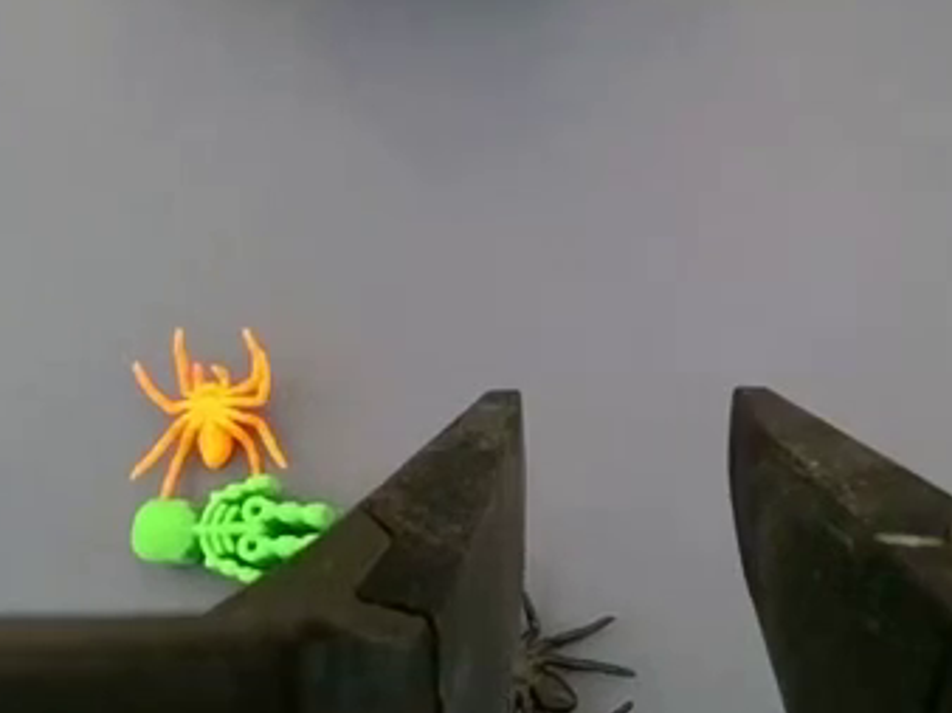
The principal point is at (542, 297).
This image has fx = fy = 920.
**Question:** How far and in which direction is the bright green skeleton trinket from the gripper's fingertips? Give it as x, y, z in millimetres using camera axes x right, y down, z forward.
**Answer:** (-61, 24, 51)

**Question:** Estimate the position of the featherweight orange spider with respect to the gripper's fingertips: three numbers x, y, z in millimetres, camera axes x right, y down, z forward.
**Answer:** (-72, 7, 64)

